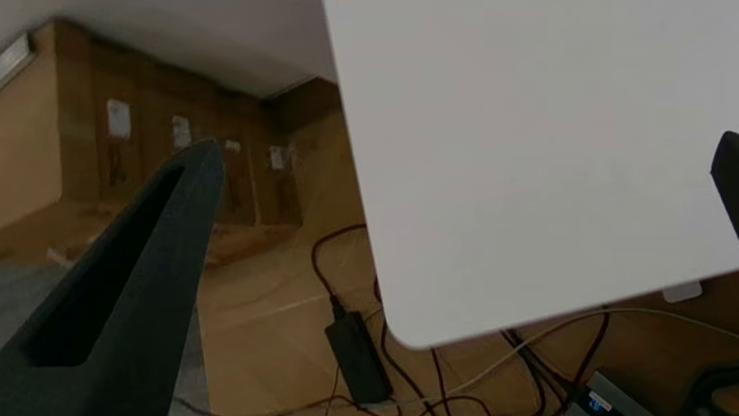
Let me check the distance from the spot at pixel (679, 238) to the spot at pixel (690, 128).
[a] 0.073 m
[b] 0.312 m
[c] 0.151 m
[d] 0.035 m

[a] 0.073 m

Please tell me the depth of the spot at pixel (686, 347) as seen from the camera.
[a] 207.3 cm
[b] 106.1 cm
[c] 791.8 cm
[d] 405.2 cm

[b] 106.1 cm

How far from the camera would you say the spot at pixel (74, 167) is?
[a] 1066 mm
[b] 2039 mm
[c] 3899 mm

[a] 1066 mm

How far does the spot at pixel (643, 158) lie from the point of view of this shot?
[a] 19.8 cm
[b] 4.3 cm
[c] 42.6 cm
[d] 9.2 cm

[c] 42.6 cm

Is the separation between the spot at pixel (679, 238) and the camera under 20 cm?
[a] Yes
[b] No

[b] No

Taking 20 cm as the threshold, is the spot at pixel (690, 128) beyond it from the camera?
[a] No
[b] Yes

[b] Yes

